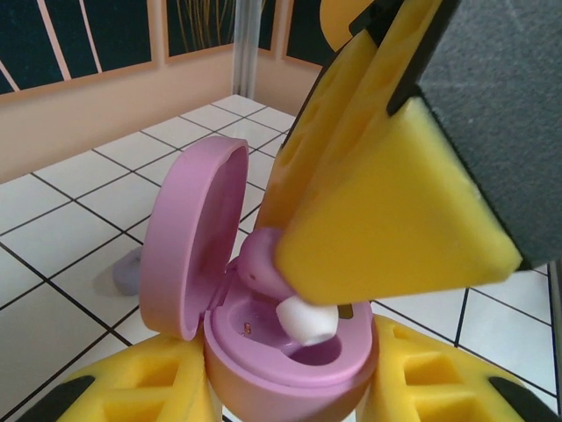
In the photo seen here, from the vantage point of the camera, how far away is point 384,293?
64 mm

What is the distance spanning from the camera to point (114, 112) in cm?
60.3

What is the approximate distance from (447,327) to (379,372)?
1.259 feet

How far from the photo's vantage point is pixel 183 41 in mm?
675

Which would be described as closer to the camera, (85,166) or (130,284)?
(130,284)

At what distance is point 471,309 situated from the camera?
0.420 metres

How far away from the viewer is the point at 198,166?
0.205 feet

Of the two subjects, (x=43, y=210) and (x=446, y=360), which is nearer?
(x=446, y=360)

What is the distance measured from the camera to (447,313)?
1.340 feet

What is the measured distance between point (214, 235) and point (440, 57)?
71 mm

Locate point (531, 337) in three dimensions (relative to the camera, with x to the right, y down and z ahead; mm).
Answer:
(292, 144, 398)

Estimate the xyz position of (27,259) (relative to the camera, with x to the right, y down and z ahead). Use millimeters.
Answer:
(-282, 52, 385)

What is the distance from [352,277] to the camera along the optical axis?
65mm

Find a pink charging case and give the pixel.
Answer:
(290, 357)

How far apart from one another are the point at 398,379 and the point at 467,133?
4.3 centimetres

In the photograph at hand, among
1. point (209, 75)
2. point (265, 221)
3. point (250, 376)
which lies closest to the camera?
point (250, 376)

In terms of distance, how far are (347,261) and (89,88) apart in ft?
1.999

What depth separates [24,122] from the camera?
0.481 m
